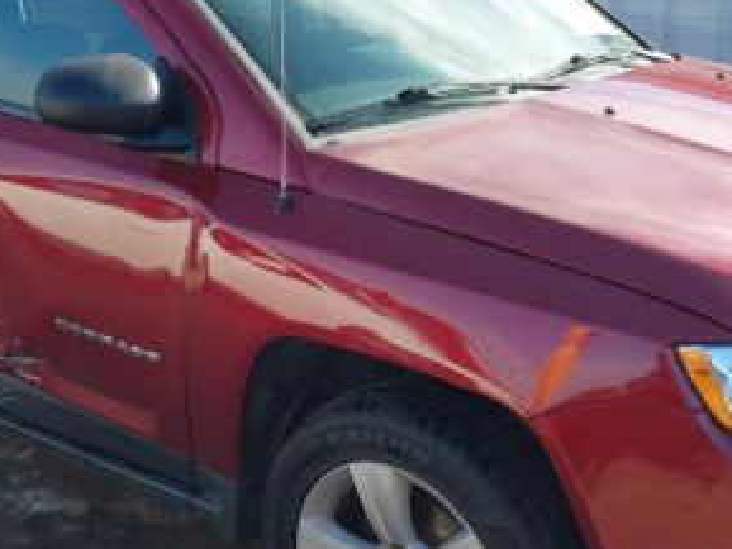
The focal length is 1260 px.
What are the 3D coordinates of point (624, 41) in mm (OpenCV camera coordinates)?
(791, -714, 3827)

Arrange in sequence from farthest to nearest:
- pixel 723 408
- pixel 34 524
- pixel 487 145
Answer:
pixel 34 524
pixel 487 145
pixel 723 408

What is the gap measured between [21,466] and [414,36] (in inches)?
76.7

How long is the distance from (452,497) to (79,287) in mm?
1070

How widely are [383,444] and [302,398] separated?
356 millimetres

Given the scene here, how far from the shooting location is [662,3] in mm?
8118

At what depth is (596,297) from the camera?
7.33 feet

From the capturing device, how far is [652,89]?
325 cm

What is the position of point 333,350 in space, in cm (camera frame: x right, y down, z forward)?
(-7, 16, 269)

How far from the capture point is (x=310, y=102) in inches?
110

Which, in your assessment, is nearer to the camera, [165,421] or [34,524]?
[165,421]

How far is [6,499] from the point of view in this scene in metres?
3.86

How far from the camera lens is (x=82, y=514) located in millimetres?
3761

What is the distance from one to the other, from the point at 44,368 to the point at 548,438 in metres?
1.42

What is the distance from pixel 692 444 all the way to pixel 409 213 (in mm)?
681

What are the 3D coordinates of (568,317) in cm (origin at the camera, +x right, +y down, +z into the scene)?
(36, 7, 225)

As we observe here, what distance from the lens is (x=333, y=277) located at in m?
2.50

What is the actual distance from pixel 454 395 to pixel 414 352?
16 cm

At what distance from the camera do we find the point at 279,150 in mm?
2653

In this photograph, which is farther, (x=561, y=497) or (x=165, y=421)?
(x=165, y=421)

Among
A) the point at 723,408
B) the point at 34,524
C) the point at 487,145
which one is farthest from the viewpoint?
the point at 34,524

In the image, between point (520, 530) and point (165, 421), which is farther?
point (165, 421)

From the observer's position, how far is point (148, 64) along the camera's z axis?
2.83 m
